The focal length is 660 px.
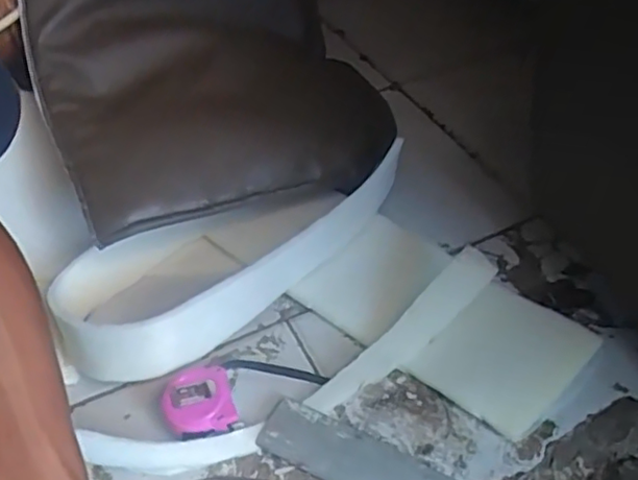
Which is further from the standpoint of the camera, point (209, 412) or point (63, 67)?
point (63, 67)

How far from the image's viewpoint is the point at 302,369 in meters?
0.58

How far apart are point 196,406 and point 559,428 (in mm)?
292

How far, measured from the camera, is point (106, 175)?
2.009 feet

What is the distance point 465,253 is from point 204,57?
37.6cm

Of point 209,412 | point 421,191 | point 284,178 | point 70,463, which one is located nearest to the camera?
point 70,463

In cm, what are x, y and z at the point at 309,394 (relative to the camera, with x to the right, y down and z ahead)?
(-0.8, 13.1, 56.2)

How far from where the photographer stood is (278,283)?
607mm

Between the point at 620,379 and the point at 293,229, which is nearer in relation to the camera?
the point at 620,379

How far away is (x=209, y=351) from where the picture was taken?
1.885 feet

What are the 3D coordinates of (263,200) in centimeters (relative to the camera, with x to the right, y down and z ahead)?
(-5.5, -3.8, 64.8)

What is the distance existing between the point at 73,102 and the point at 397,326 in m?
0.38

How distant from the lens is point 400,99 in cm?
86.1

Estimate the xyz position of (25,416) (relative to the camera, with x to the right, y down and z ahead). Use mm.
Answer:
(-157, 94, 354)

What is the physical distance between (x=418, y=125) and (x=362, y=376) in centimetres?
37.9

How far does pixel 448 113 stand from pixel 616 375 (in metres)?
0.37

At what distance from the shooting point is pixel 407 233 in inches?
26.93

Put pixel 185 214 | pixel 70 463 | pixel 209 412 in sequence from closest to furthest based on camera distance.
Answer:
pixel 70 463 → pixel 209 412 → pixel 185 214

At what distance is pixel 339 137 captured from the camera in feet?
2.43

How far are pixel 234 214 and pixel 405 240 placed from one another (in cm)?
17.8

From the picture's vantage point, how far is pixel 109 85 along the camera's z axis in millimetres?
693

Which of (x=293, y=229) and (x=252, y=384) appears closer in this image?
(x=252, y=384)

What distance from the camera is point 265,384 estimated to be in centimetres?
57.2
